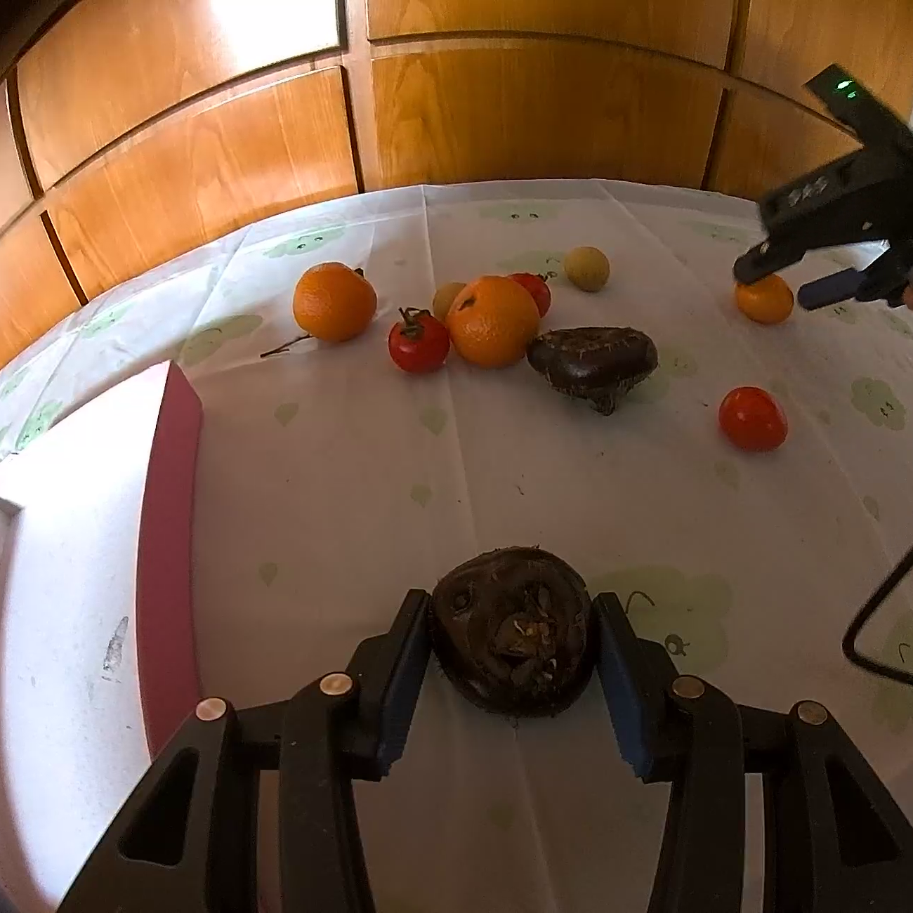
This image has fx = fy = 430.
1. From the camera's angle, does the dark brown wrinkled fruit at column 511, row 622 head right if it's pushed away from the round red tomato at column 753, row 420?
no
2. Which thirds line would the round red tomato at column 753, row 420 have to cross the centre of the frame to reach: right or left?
left
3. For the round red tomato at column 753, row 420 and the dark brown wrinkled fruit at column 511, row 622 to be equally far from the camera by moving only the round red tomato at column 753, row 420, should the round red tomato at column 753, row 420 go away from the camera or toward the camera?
toward the camera
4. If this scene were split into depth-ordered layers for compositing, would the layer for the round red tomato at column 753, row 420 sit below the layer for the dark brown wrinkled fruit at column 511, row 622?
yes
